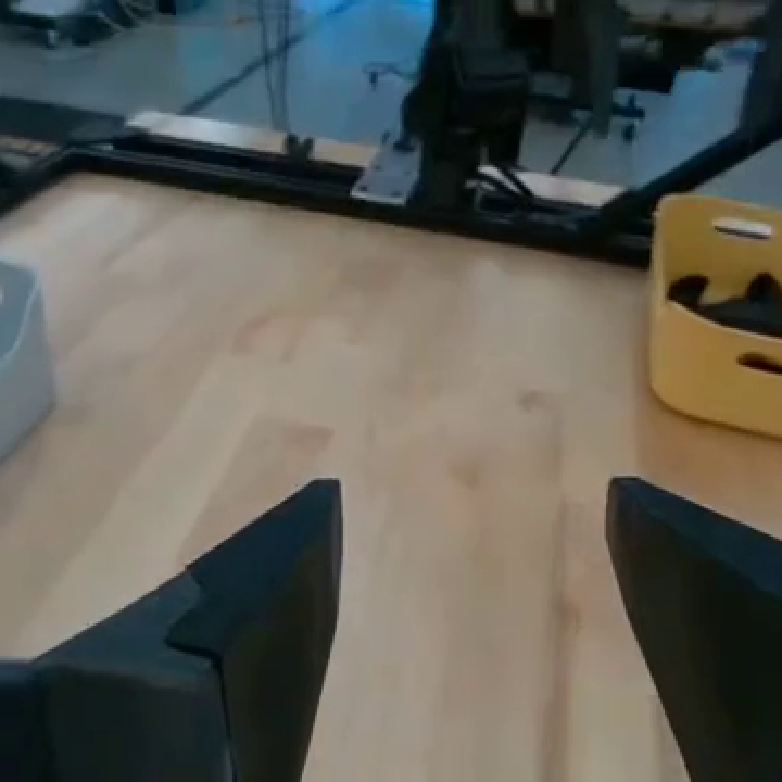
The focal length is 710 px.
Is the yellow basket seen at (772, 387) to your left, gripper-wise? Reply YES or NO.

NO.

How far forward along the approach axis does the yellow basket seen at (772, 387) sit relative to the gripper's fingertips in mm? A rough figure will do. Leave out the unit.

309

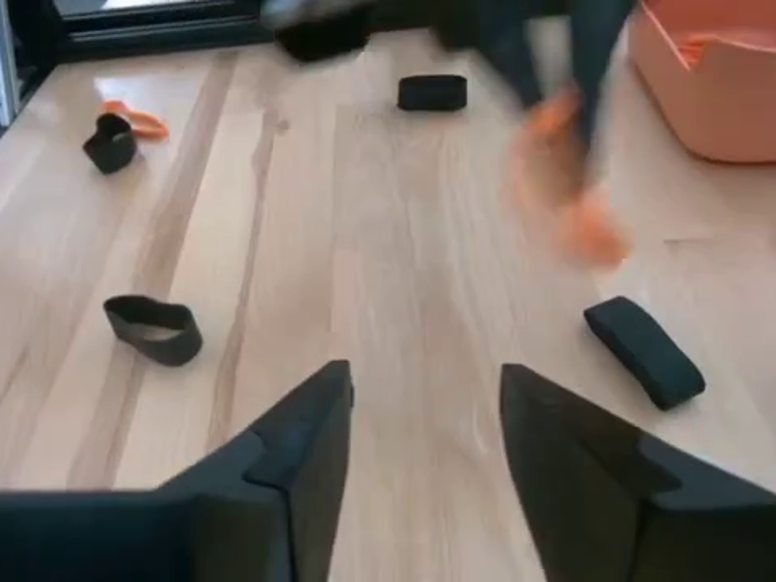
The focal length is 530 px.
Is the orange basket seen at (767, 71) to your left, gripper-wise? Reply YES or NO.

NO.

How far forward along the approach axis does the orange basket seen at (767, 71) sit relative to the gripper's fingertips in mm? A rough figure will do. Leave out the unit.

206

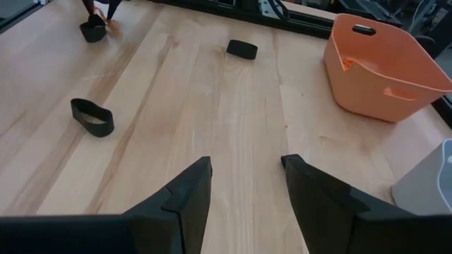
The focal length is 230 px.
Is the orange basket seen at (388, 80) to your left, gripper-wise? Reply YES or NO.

NO.

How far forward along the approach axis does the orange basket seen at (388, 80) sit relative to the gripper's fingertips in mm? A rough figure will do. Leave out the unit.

202

